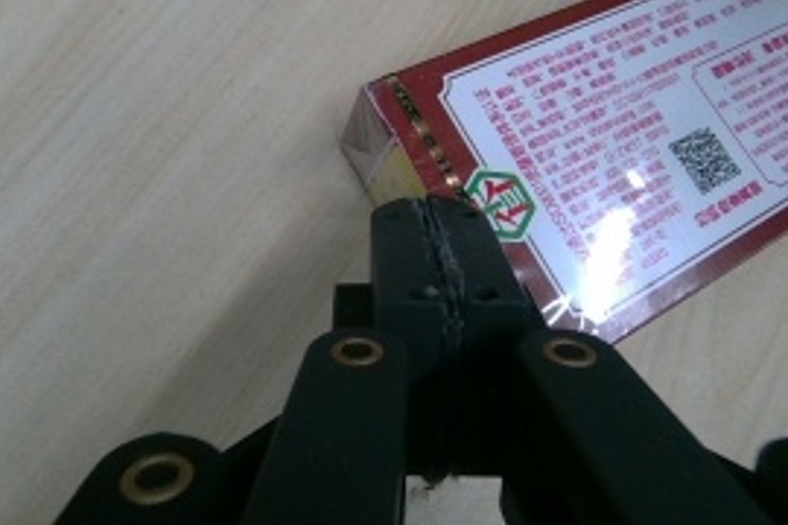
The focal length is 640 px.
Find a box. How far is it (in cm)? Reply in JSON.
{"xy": [661, 121], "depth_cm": 12.1}
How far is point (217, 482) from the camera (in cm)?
5.6
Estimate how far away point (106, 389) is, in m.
0.109
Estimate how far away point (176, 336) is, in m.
0.114
